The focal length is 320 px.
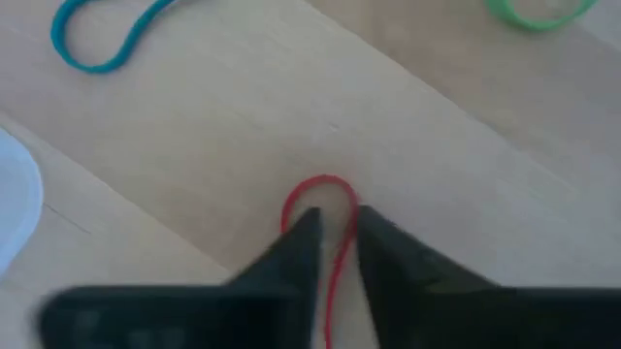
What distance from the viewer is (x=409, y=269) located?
0.215 ft

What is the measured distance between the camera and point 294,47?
0.09 m

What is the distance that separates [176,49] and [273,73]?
30mm

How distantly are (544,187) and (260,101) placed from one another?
3.54 inches

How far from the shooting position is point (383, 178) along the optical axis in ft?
0.31

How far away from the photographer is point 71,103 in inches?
3.67

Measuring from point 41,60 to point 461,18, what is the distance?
4.95 inches

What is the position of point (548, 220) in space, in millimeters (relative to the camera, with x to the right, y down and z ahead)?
(72, 14, 95)

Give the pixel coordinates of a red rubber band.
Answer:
(325, 179)

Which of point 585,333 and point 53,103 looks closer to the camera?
point 585,333

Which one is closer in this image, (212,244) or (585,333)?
(585,333)

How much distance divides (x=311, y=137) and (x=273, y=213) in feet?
0.08

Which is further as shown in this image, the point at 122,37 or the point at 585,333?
the point at 122,37

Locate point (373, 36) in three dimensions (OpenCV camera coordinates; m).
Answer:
(0.019, -0.041, 0.094)

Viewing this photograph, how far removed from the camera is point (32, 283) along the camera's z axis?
89mm

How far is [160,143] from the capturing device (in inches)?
3.68

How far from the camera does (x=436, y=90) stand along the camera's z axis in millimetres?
95

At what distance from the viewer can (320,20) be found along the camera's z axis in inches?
3.69
